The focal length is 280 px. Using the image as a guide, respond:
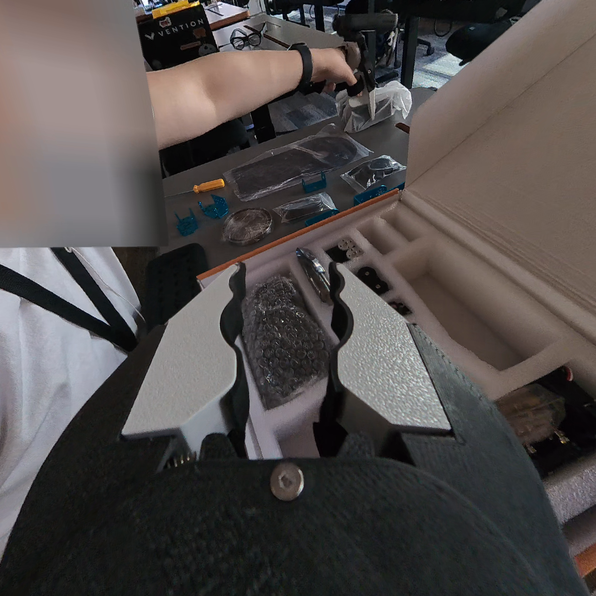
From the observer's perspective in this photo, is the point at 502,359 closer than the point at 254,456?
No

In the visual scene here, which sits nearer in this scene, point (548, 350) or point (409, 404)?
point (409, 404)

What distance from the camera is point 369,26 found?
53.1cm

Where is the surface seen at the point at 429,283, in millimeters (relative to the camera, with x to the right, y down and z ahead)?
(164, -20, 354)

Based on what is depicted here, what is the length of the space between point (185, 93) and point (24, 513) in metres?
0.506

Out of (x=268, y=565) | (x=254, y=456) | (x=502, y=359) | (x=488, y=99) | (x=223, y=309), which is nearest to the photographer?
(x=268, y=565)

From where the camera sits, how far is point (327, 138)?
65.8 cm

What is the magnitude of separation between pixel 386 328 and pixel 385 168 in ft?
1.650

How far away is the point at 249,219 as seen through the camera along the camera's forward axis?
0.511 m

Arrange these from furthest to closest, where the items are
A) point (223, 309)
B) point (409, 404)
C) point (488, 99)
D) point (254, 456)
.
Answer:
point (488, 99), point (254, 456), point (223, 309), point (409, 404)

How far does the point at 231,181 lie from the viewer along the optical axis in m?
0.620

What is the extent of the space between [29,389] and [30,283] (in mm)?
93

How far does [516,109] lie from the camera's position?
329 millimetres

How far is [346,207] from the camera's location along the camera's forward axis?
0.496 metres

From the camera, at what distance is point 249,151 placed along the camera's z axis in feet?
2.294

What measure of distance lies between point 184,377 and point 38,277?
289mm

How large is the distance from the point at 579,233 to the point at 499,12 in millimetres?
1550

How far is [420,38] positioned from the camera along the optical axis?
309.1 cm

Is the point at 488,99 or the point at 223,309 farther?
the point at 488,99

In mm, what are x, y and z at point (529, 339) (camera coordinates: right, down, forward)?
(211, 37, 263)

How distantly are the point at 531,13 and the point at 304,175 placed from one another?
377 mm

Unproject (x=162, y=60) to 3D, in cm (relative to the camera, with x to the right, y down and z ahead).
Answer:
(-59.9, -105.1, 117.3)

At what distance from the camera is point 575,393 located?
22.1 cm
